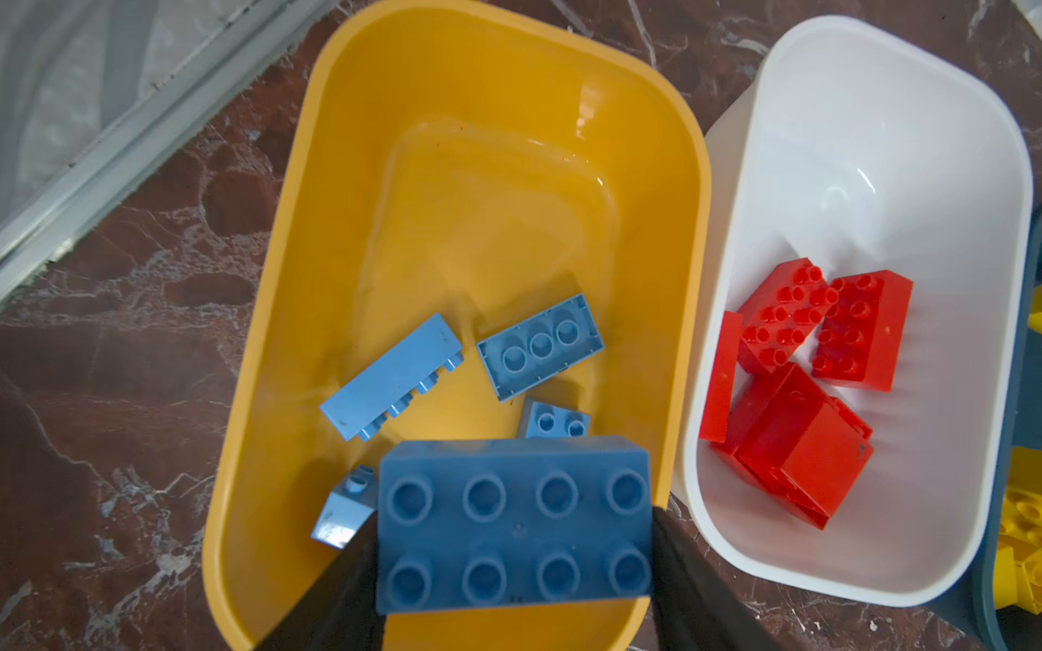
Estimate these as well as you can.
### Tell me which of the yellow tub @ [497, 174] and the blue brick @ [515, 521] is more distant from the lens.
yellow tub

